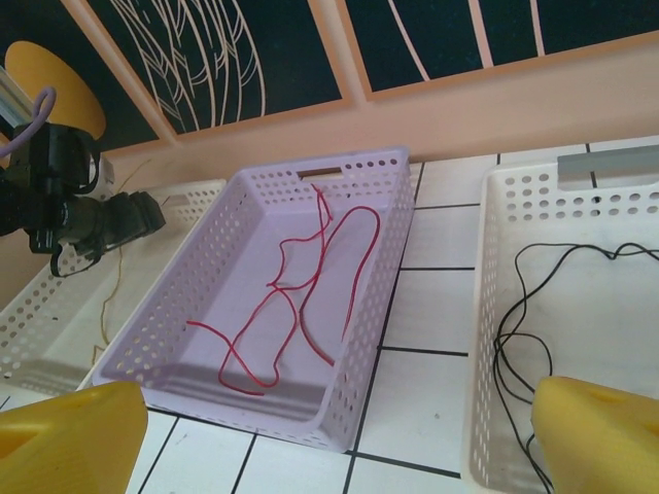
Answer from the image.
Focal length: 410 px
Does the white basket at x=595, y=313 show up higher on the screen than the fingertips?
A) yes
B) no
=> A) yes
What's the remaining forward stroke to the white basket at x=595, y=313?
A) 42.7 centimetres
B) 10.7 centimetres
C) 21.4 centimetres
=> C) 21.4 centimetres
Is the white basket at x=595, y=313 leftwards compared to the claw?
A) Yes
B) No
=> B) No
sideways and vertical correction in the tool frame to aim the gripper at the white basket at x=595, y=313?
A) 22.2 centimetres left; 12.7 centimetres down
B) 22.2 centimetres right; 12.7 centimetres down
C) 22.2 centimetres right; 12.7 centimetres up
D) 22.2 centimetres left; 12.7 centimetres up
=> B) 22.2 centimetres right; 12.7 centimetres down
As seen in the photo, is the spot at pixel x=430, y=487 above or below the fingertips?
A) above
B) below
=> B) below
